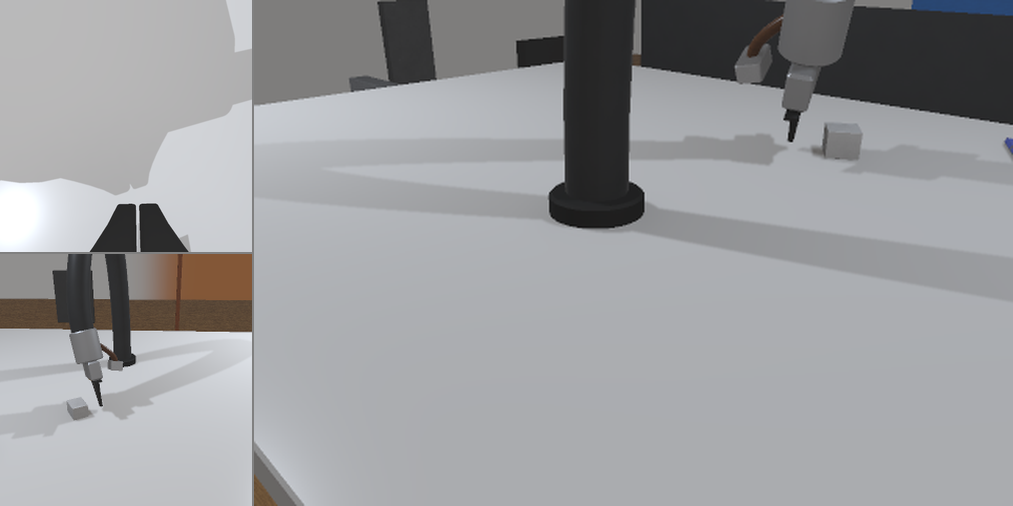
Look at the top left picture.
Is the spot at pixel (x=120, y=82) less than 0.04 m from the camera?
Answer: no
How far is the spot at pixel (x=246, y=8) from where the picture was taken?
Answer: 0.11 m or so.
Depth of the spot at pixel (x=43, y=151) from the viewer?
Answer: The camera is 0.09 m from the spot at pixel (x=43, y=151).
